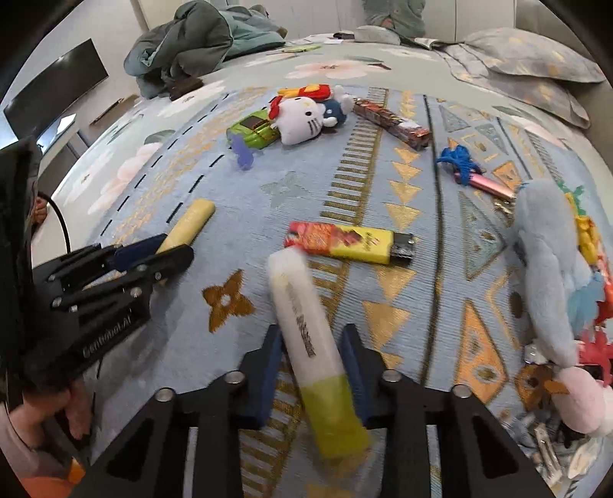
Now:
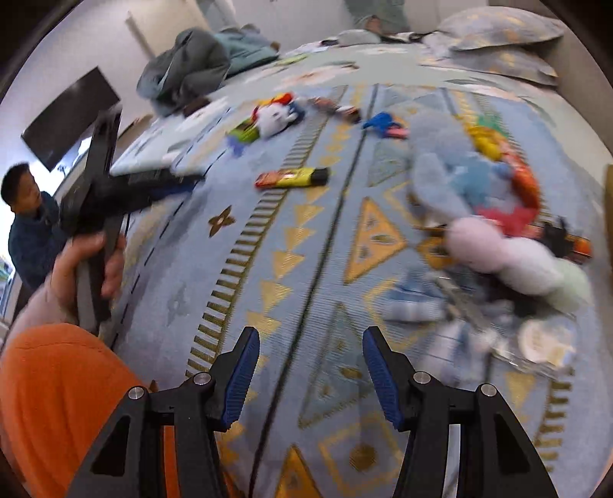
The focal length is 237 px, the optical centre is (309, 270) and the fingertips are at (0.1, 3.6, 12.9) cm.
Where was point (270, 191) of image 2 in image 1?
[315, 261]
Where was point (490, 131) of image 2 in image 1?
[590, 224]
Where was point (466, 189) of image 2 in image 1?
[577, 317]
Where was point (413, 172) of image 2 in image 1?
[527, 274]
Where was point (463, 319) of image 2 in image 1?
[541, 464]
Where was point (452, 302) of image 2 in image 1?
[538, 450]
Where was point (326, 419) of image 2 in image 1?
out of view
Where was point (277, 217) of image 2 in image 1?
[341, 321]
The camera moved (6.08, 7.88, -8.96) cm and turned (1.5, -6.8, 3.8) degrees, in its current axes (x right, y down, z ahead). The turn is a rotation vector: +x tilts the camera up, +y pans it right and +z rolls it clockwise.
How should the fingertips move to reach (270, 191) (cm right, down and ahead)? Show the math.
In image 1: (315, 261)
Lens distortion: small
Corrected for the turn = (315, 261) rotated by (-1.5, 6.8, -3.8) degrees = (343, 266)
Parallax in y = 266 - 191 = 75 px
Pixels from centre = 266 - 270 = -4 px
Depth = (focal length * move down - pixels from centre * move ahead) / parallax = (237 * 7.88 - (-4) * (-8.96)) / 75 = (1867.56 - 35.84) / 75 = 1831.72 / 75 = 24.4 cm
Right of the camera: about -4.2 cm
Down from the camera: about -8.6 cm
Offset = (right, down, depth) - fingertips = (-4.2, -8.6, 24.4) - (0.1, 3.6, 12.9) = (-4.3, -12.2, 11.5) cm
Would closing now pinch that exact spot? no
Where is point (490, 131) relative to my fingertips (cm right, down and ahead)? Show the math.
In image 1: (590, 224)
Lens distortion: too large to triangulate
Estimated depth: about 14.1 cm
Right of the camera: about 16.8 cm
Down from the camera: about -12.9 cm
Offset = (right, down, depth) - fingertips = (16.8, -12.9, 14.1) - (0.1, 3.6, 12.9) = (16.7, -16.5, 1.2) cm
Would closing now pinch that exact spot? no
